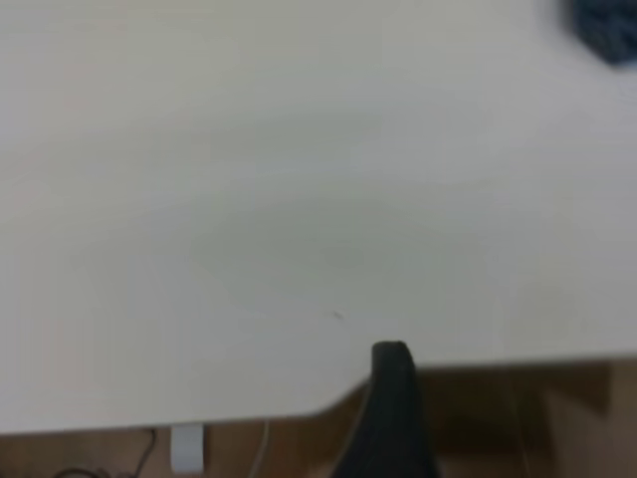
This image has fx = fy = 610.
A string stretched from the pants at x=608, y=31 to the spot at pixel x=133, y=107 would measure 13.8 inches.
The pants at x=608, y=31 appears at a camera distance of 17.6 inches.
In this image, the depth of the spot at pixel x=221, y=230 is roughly 16.3 inches.
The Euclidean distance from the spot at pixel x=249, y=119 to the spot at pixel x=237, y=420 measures 8.3 inches.
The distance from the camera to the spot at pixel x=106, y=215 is 16.6 inches.
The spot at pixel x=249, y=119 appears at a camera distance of 17.4 inches.
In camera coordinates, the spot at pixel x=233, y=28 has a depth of 18.3 inches.
